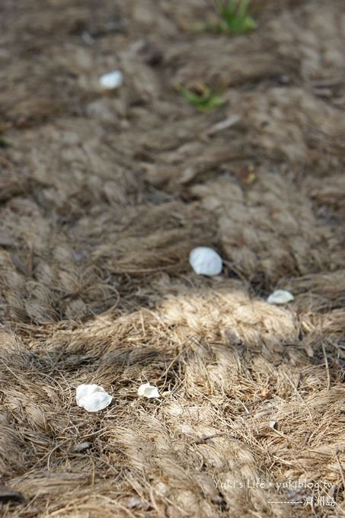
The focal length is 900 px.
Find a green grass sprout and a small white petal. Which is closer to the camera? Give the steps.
Green grass sprout: pixel (201, 97), depth ≈ 52.2 cm
Small white petal: pixel (92, 398), depth ≈ 37.9 cm
Compare the depths: 37.9 < 52.2
Closer: small white petal
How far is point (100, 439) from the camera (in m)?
0.37
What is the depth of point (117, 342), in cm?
40.4
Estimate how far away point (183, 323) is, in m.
0.41
